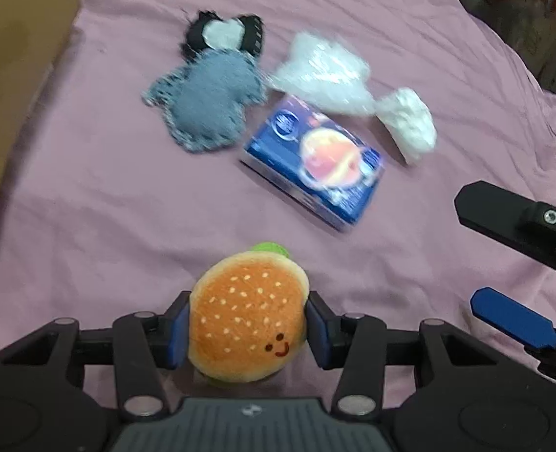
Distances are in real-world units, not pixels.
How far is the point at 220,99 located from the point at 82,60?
109 millimetres

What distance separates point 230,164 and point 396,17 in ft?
0.929

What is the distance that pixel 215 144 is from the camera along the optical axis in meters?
0.196

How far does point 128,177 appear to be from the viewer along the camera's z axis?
18.0 cm

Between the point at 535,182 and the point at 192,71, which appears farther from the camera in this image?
the point at 535,182

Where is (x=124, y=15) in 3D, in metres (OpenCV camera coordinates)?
(-0.114, -0.160, 0.225)

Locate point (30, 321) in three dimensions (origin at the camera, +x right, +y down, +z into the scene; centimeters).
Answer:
(-11.5, 4.6, 13.8)

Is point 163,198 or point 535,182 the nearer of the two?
point 163,198

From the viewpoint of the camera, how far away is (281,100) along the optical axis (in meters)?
0.226

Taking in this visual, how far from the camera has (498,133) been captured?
0.309 meters

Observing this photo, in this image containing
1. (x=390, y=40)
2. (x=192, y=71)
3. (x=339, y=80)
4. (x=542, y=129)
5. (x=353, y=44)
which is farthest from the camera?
(x=542, y=129)

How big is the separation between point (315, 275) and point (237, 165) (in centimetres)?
7.4

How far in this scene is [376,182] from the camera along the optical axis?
20.0 cm

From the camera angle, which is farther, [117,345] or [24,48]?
[24,48]

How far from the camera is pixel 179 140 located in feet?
0.635

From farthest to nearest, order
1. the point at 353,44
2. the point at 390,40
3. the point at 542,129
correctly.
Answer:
the point at 542,129, the point at 390,40, the point at 353,44

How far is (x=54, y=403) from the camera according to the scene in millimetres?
53

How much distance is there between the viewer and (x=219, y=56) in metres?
0.196

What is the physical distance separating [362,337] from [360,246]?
0.117 meters

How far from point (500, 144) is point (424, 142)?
0.153m

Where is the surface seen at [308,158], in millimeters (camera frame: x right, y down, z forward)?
(16, -36, 192)

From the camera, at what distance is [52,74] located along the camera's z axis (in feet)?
0.626

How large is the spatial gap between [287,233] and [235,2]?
0.204 m
